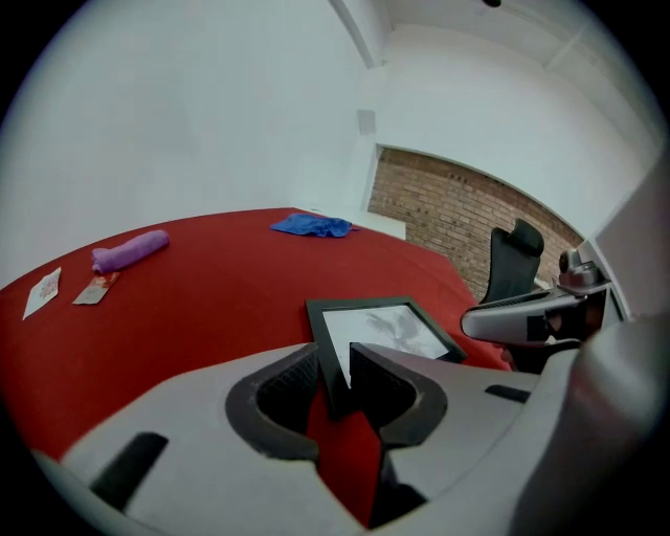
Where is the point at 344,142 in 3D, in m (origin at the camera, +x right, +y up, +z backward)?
(0.080, 0.973, -1.040)

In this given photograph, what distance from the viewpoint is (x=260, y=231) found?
37.9 cm

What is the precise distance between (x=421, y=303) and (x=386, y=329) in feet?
0.362

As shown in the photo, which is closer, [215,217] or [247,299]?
[247,299]

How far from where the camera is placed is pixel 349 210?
1.128 m

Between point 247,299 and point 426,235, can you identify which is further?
point 426,235

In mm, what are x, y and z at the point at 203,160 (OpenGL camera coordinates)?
(-416, 341, -356)

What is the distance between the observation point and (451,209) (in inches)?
49.81

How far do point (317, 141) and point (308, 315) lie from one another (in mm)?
1019

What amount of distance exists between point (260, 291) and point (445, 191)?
1.726 metres

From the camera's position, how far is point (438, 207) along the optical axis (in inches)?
51.85

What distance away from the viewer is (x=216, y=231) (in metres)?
0.326

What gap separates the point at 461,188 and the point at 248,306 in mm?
1808

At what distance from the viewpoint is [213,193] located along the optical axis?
0.433 m

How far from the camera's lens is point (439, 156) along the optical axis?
1.064 metres

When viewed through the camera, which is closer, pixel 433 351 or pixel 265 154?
pixel 433 351

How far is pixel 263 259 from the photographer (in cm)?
25.7

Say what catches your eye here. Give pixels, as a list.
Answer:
- plain white wall (209,126)
